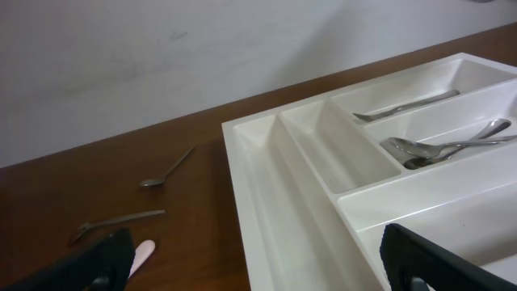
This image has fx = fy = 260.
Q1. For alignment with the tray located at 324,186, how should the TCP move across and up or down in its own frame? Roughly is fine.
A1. 7cm to the right; 8cm down.

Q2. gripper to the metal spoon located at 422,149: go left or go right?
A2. Right.

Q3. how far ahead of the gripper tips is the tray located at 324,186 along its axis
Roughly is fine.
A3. About 15cm.

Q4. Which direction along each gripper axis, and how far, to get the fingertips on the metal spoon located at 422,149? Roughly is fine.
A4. 21cm to the right; 8cm down; 22cm forward.

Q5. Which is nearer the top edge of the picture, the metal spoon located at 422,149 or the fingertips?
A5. The metal spoon located at 422,149.

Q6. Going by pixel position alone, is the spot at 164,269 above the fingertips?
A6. No.

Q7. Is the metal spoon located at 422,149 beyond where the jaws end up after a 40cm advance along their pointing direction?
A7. No.

